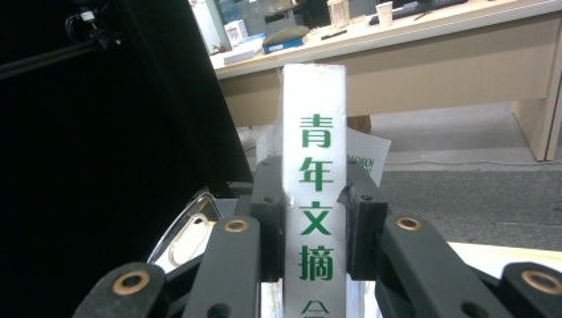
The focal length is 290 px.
Tell me which of the point at <321, 192> and the point at <353, 111> is more distant from the lens.
=> point at <353, 111>
The point at <316, 200> and the point at <353, 111>: distance? Answer in inches.
=> 61.2
For this image, is the camera closer to the point at <157, 216> or not, when compared with the point at <386, 244>? True or false?
=> False
Please compute the straight-line distance between the point at <321, 192> and the point at <77, 167>. Answer in inches.
=> 53.0
how far away is the point at <316, 200> from the camera in this shot
Answer in inches.
=> 3.4
